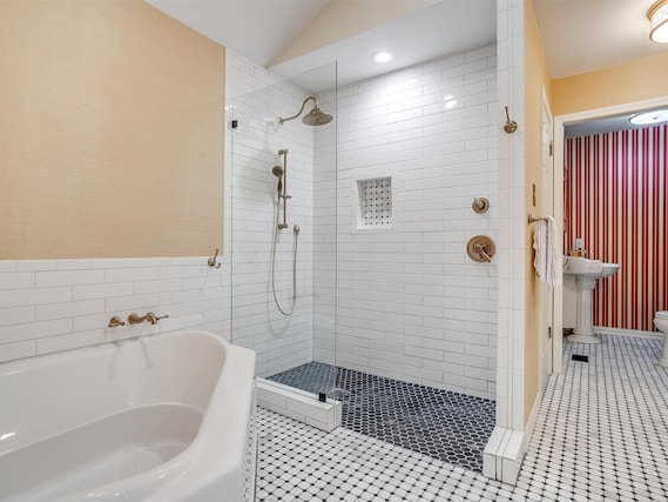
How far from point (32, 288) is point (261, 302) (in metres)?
1.41

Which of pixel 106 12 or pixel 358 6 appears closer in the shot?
pixel 106 12

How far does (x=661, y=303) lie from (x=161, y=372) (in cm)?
540

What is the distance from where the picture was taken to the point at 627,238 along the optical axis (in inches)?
185

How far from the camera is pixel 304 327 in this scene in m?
2.69

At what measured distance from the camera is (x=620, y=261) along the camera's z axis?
474cm

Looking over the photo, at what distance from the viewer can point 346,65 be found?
2.97 m

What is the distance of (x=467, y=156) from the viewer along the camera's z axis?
2816 millimetres

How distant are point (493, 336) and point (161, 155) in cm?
256

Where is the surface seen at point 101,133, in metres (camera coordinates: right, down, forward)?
(-1.25, -0.63, 1.97)

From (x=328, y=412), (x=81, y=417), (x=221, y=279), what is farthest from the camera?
(x=221, y=279)

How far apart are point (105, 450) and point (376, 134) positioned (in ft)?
9.34

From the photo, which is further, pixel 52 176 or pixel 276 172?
pixel 276 172

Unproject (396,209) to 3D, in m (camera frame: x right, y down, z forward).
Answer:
(0.52, -0.34, 3.13)

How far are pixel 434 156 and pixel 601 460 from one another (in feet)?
7.01

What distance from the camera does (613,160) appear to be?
4.74m

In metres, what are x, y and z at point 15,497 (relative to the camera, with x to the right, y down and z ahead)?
(-1.21, 0.94, 1.37)

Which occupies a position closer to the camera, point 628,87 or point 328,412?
point 328,412

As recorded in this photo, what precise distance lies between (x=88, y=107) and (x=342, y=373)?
2.66 metres

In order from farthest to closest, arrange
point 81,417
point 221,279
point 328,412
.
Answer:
point 221,279 → point 328,412 → point 81,417

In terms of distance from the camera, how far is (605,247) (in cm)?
482

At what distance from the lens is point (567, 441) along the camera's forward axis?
2148 mm

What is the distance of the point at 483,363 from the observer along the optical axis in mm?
2781
